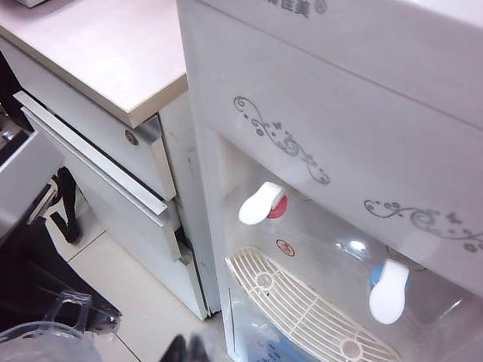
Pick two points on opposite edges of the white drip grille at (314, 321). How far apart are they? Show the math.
Physical size ≈ 6.2 cm
Opposite edges: (297, 344), (329, 302)
Size in the image = √((329 − 297)² + (344 − 302)²) = 53 px
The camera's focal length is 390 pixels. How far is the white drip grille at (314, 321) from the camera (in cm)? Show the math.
Distance from the camera = focal length × physical size ÷ size in the image = 390 × 6.2 ÷ 53 = 45.6 cm
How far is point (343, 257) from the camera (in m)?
0.37
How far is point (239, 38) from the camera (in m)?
0.23
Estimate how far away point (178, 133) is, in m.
0.50
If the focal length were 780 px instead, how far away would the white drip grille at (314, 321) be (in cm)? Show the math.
Distance from the camera = focal length × physical size ÷ size in the image = 780 × 6.2 ÷ 53 = 91.2 cm
